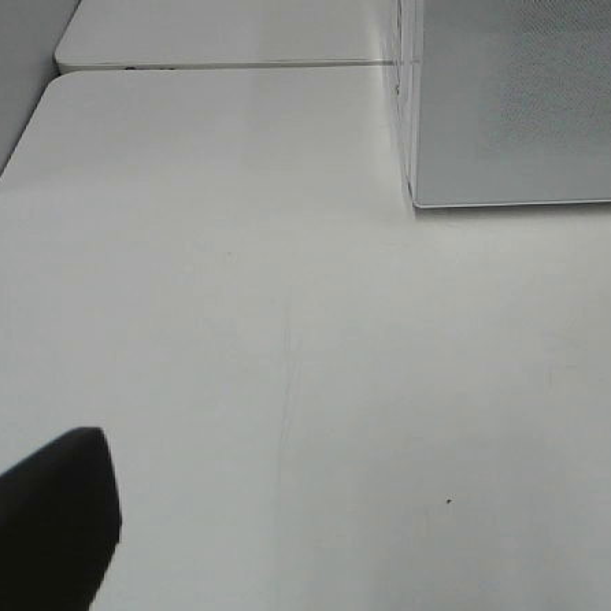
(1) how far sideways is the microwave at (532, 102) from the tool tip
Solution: 107 mm to the right.
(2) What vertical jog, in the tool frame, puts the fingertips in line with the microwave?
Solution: 33 mm up.
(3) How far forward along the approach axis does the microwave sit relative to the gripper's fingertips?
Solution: 390 mm.
